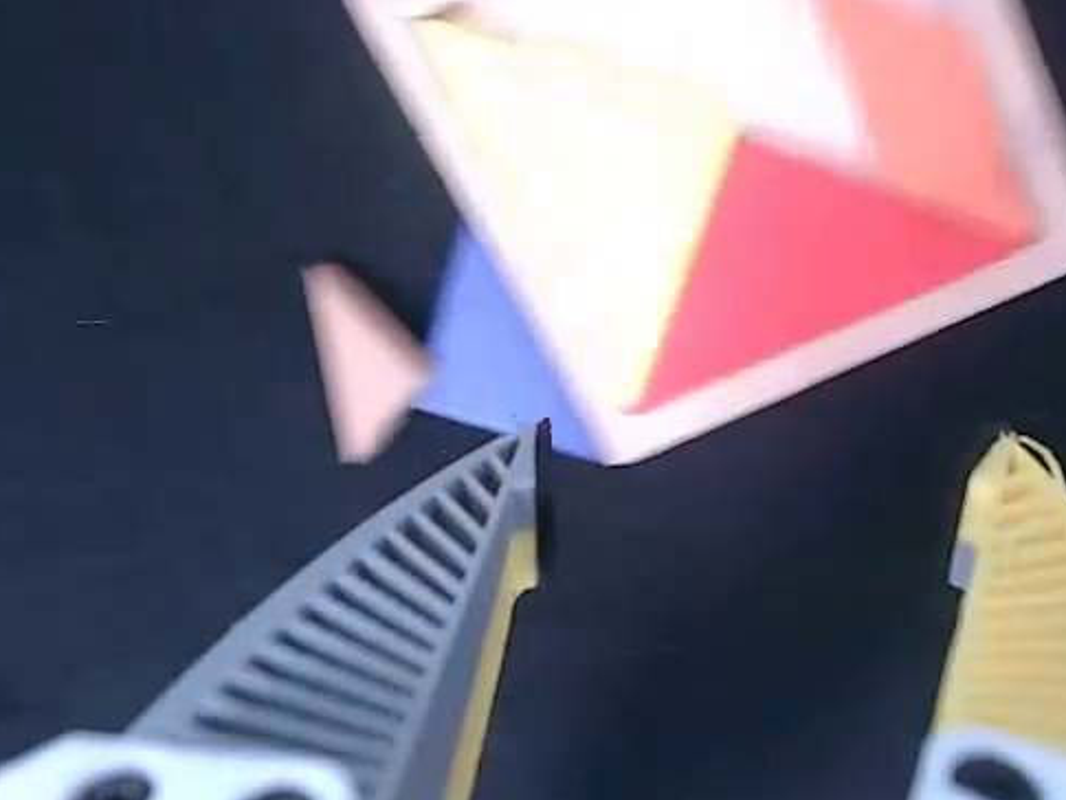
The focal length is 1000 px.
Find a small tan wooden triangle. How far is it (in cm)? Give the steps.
Pixel: (370, 357)
Edge pixels: (354, 277), (389, 438)
Size in pixels = √((389 − 354)² + (438 − 277)²) = 165 px
Physical size ≈ 4.0 cm
Distance = focal length × physical size ÷ size in pixels = 1000 × 4.0 ÷ 165 = 24.2 cm
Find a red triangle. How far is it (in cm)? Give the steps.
Pixel: (809, 247)
Edge pixels: (751, 140), (832, 331)
Size in pixels = √((832 − 751)² + (331 − 140)²) = 207 px
Physical size ≈ 4.7 cm
Distance = focal length × physical size ÷ size in pixels = 1000 × 4.7 ÷ 207 = 22.7 cm
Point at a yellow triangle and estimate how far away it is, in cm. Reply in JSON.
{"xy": [601, 159], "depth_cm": 21.3}
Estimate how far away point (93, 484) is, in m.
0.244
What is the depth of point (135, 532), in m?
0.248
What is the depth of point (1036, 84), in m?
0.213
